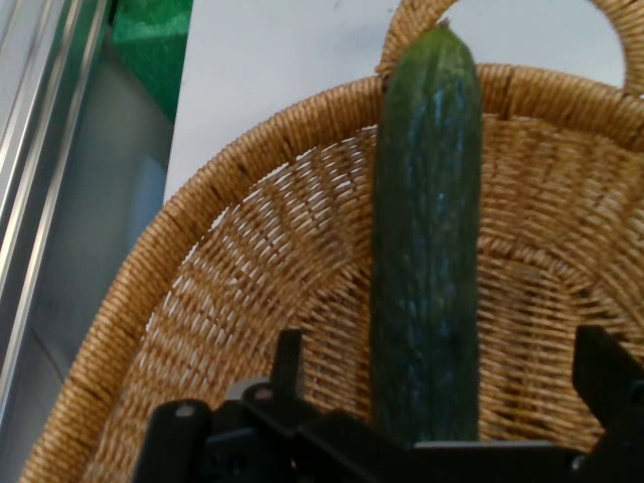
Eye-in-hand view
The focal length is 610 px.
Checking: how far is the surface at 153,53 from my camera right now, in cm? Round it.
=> 59 centimeters.
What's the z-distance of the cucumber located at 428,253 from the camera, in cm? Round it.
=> 21 centimeters.
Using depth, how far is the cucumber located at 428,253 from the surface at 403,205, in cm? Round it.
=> 2 centimeters.
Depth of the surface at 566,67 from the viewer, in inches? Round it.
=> 14 inches.
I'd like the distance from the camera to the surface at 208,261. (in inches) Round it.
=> 10 inches.
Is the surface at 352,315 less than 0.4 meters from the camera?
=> Yes.
